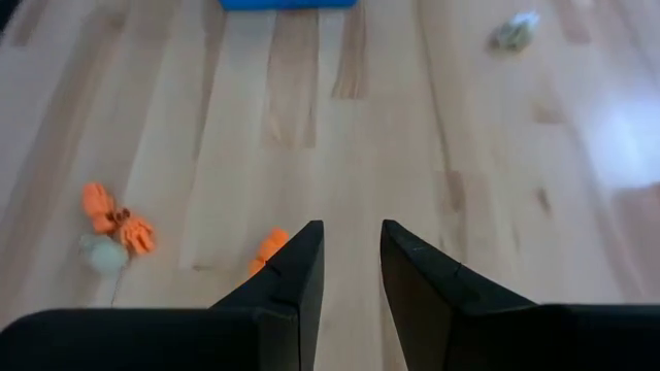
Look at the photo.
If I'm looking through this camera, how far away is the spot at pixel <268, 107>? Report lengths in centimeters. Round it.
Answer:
27 cm.
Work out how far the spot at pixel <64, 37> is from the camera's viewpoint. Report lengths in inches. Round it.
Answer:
12 in.
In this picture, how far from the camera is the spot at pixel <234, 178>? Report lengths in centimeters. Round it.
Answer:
24 cm.
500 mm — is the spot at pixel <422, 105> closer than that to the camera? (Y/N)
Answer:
Y.
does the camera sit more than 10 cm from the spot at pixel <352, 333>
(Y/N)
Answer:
Y.
